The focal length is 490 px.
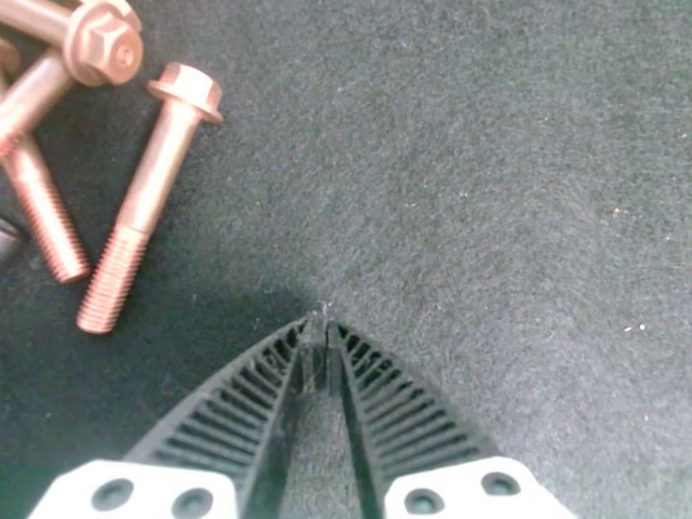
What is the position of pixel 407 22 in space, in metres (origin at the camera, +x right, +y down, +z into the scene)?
(0.020, -0.068, 0.145)

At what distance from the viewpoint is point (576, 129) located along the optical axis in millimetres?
143

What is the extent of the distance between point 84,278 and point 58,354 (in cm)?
2.3

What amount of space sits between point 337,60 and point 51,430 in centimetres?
13.6

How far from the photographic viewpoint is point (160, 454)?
0.085 meters

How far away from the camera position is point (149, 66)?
0.488 feet

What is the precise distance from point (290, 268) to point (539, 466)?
0.089 metres

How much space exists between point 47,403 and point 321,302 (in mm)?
83

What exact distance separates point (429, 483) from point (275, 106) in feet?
0.365

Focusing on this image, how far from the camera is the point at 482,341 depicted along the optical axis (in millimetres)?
140

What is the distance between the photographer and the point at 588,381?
0.454 feet

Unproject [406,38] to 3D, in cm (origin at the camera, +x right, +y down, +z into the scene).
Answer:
(1.9, -6.3, 14.5)

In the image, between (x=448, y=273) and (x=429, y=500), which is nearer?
(x=429, y=500)

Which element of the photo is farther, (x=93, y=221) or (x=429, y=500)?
(x=93, y=221)

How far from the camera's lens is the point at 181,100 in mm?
135

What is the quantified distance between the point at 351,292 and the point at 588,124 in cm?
8.5

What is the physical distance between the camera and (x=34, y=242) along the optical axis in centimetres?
14.4

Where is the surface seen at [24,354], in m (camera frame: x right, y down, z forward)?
(-0.091, 0.029, 0.141)

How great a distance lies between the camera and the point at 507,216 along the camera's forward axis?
143 millimetres

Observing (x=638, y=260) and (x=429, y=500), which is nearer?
(x=429, y=500)

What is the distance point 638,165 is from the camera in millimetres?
144
